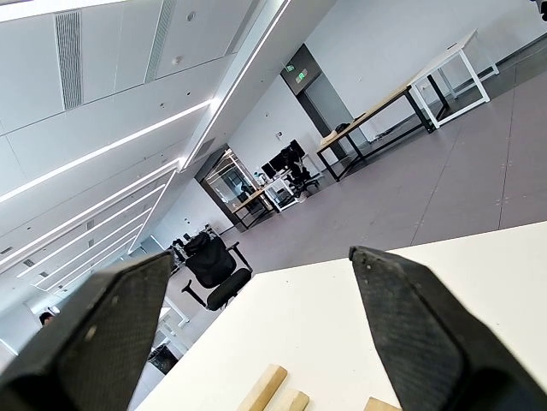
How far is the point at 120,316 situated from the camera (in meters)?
0.065

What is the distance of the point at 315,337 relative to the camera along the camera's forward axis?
18.28 inches

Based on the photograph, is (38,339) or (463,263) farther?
(463,263)

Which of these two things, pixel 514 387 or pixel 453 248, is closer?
pixel 514 387

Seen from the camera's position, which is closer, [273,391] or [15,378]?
[15,378]

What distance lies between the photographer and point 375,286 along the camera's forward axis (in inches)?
3.28

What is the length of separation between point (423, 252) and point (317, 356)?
25.0cm

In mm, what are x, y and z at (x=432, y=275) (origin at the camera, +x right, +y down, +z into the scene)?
(44, 12, 69)

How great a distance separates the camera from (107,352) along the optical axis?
0.059 meters

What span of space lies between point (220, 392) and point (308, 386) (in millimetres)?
244

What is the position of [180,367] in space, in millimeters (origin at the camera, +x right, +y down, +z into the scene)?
(-264, 416, 783)

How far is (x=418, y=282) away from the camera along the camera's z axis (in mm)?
66

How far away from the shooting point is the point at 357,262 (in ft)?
0.311

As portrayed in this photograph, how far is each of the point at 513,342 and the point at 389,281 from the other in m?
0.288

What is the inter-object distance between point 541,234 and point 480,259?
0.230 ft

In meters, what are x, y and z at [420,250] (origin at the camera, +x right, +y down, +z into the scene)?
(0.264, 0.037, 0.449)

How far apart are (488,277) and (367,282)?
34.1cm

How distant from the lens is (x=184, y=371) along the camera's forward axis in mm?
746

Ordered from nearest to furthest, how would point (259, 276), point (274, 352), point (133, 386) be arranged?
1. point (133, 386)
2. point (274, 352)
3. point (259, 276)

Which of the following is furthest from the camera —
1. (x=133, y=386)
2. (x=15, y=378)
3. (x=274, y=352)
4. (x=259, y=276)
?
(x=259, y=276)

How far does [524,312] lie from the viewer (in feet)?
0.870

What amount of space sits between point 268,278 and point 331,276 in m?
0.303

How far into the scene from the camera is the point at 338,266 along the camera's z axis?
0.611 metres
